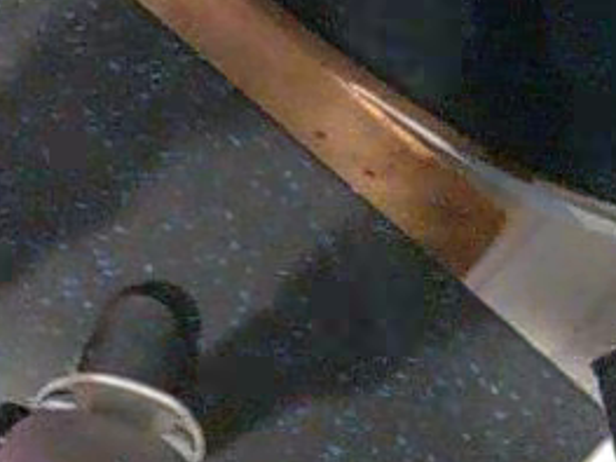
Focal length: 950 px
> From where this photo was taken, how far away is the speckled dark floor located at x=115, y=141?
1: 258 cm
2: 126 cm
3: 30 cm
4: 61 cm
4
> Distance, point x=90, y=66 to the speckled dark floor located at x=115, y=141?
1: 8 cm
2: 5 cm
2
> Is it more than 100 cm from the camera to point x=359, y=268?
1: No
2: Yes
1
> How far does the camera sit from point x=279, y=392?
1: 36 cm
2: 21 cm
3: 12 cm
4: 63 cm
4
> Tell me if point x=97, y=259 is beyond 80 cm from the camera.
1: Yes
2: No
2
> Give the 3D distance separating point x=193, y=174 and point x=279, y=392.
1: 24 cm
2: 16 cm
2
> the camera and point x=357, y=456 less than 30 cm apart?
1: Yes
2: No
2
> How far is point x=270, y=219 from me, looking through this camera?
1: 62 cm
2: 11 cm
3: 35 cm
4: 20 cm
1
